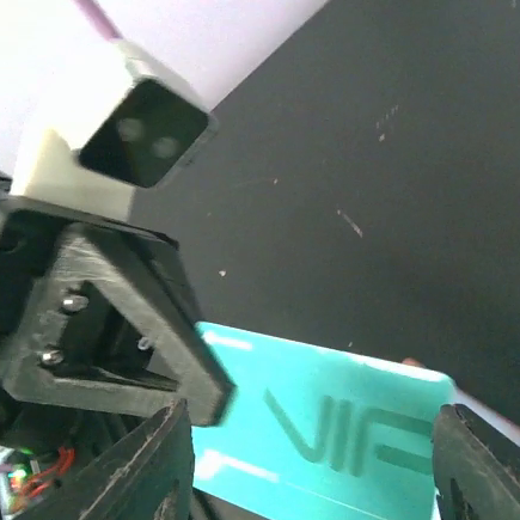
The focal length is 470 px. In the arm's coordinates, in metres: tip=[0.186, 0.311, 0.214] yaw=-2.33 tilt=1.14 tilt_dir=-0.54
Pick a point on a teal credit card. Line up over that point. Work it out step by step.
Teal credit card: pixel (319, 447)
Spot straight below the gripper: (377, 472)
Gap right in the image: about -0.016 m
Gap up in the image: about 0.008 m
Image right, in the arm's axes = (cos(yaw), sin(yaw)) = (cos(-2.33), sin(-2.33)) = (-0.688, -0.725)
Image up, in the arm's axes = (-sin(yaw), cos(yaw)) = (0.725, -0.688)
Move = gap right * image right + gap up * image up = -0.016 * (-0.688, -0.725) + 0.008 * (0.725, -0.688) = (0.017, 0.006) m
Goal = tip + move = (0.186, 0.311) + (0.017, 0.006) = (0.203, 0.317) m
Distance to move = sqrt(0.017^2 + 0.006^2) = 0.018 m
Lined up to begin with (within 0.02 m)? 0.018 < 0.02, so yes
